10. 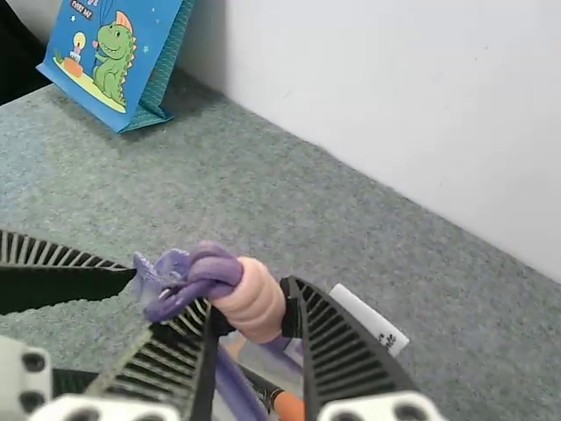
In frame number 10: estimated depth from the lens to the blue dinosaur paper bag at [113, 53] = 50.2 centimeters
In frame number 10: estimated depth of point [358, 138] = 48.7 centimeters
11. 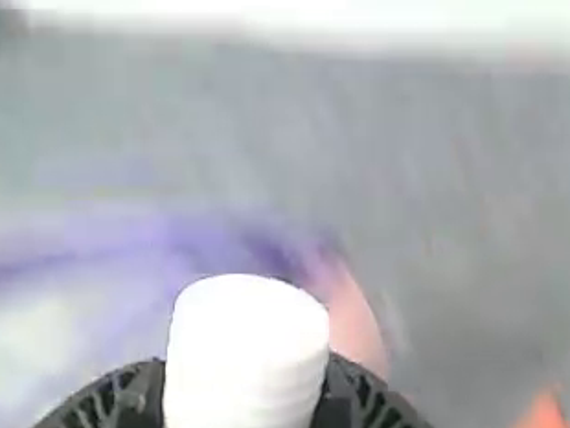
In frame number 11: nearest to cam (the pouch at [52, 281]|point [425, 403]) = Point [425, 403]
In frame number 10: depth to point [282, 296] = 11.4 centimeters
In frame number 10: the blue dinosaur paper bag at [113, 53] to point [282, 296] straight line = 49.9 centimeters
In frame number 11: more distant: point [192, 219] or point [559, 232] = Point [192, 219]
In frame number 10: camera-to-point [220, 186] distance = 47.7 centimeters
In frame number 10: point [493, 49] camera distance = 34.4 centimeters
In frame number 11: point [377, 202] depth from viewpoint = 45.6 centimeters
